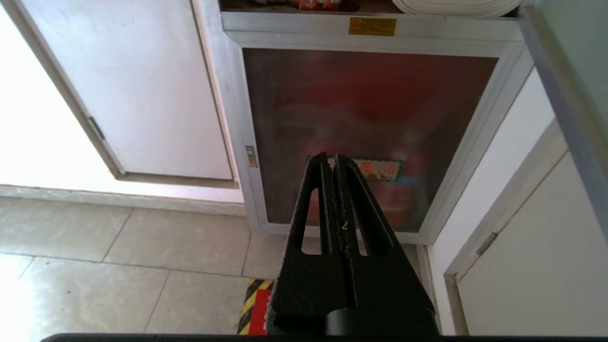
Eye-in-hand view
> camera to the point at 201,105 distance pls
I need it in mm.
1073 mm
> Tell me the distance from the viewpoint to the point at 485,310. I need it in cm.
83.2 cm
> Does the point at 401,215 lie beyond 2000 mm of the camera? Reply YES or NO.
NO
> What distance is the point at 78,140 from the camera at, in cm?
121.2 cm
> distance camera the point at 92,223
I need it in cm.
141.6 cm
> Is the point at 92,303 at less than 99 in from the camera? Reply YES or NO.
YES
